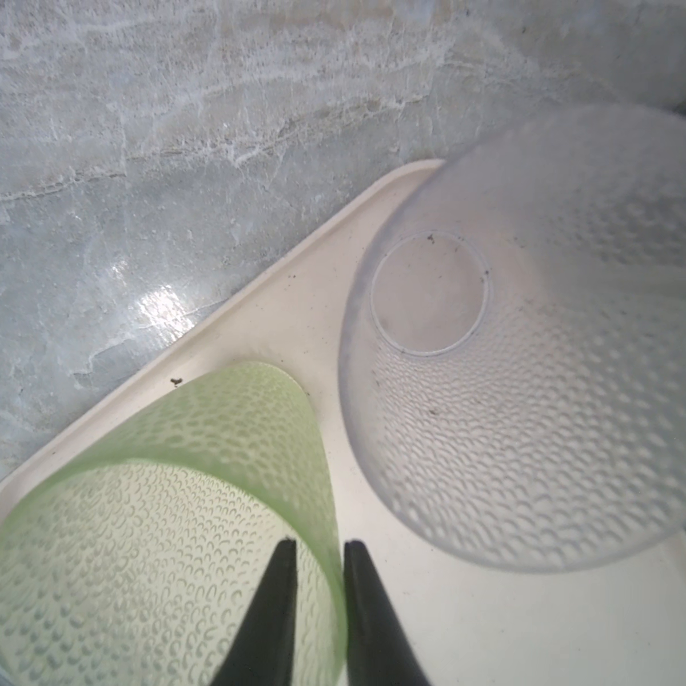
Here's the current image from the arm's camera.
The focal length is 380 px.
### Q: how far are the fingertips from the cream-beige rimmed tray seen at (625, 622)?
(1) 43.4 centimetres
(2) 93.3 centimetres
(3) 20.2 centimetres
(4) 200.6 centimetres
(3) 20.2 centimetres

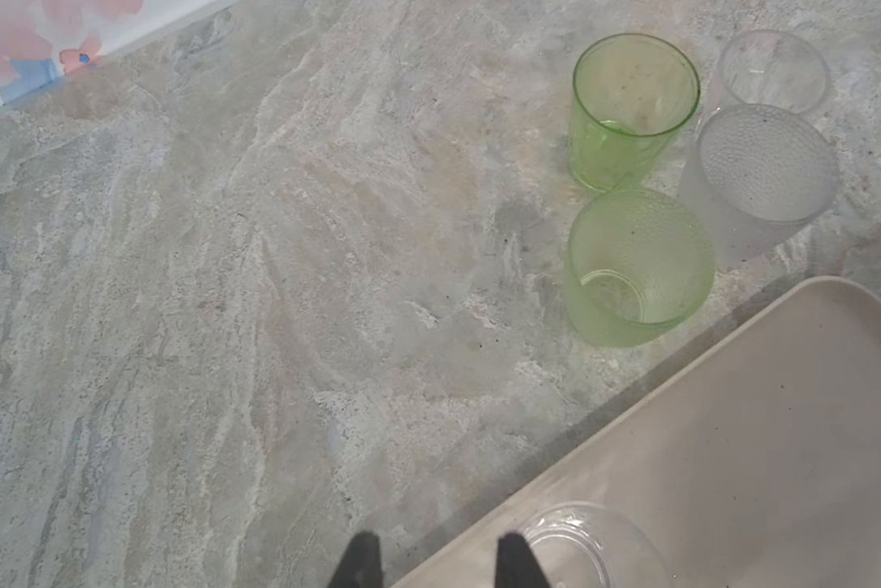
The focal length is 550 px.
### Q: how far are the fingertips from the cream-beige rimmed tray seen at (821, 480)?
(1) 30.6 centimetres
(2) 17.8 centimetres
(1) 30.6 centimetres

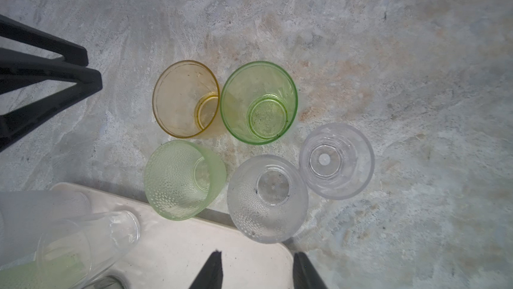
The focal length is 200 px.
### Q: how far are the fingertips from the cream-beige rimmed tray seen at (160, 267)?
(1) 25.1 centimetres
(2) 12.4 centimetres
(1) 25.1 centimetres

